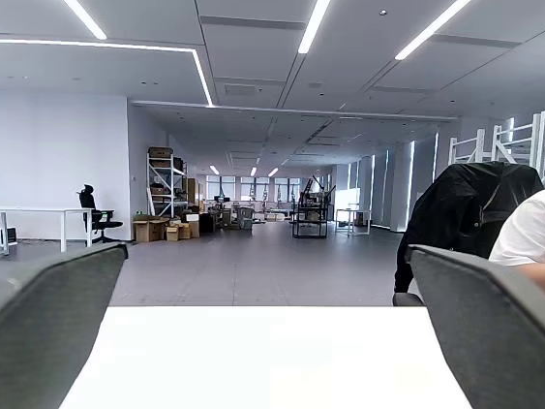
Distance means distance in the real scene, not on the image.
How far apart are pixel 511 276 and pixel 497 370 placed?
20 millimetres

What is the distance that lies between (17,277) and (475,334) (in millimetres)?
99

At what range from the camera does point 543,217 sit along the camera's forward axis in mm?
745

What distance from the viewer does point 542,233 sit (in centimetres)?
73.7

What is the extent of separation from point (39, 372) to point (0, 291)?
0.018 m

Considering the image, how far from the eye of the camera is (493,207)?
104.6 cm

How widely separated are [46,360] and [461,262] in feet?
0.316

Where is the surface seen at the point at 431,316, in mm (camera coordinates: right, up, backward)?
(47, -33, -84)

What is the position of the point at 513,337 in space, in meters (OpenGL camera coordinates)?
(0.046, -0.025, -0.054)

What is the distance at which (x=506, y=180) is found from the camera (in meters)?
1.081

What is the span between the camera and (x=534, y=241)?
74.1 centimetres

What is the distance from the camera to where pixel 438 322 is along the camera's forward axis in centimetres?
8.0

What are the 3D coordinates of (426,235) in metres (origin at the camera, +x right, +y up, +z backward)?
(0.589, -0.118, -1.125)

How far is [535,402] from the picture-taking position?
1.87 inches

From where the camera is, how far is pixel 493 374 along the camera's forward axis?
2.30 inches

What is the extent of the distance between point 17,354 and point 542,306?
3.83 inches

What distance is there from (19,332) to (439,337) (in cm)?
10.0

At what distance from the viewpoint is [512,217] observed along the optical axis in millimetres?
796
